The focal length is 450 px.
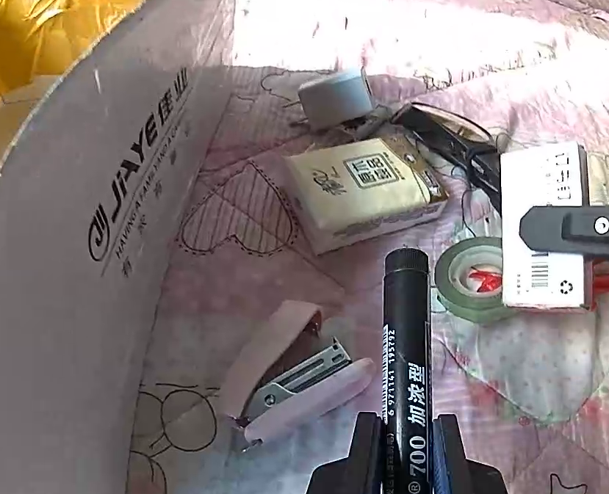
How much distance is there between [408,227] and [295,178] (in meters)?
0.067

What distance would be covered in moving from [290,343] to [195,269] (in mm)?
74

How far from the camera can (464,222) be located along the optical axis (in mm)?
247

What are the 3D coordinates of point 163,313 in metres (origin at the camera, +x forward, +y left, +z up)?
(0.207, 0.068, -0.030)

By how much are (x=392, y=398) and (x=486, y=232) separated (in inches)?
6.32

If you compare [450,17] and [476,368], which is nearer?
[476,368]

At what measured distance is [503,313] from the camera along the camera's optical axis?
7.83 inches

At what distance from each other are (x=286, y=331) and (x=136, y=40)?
0.418 ft

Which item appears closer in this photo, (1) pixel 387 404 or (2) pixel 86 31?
(1) pixel 387 404

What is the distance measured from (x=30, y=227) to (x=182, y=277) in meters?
0.123

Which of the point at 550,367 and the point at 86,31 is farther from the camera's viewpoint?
the point at 86,31

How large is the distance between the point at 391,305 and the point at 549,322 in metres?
0.128

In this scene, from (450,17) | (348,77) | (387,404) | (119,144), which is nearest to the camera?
(387,404)

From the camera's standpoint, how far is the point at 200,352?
0.639 feet

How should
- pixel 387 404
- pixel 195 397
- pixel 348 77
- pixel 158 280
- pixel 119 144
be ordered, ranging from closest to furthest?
pixel 387 404 < pixel 119 144 < pixel 195 397 < pixel 158 280 < pixel 348 77

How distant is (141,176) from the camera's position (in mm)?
172

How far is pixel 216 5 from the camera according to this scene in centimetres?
22.5

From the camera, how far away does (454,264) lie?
0.218m

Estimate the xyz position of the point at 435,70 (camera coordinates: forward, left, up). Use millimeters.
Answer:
(356, -105, 155)

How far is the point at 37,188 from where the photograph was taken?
101 millimetres

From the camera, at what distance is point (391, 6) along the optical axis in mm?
447

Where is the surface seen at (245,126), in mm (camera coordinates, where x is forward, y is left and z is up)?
(294, 41, 80)

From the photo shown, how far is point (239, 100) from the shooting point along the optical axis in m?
0.314
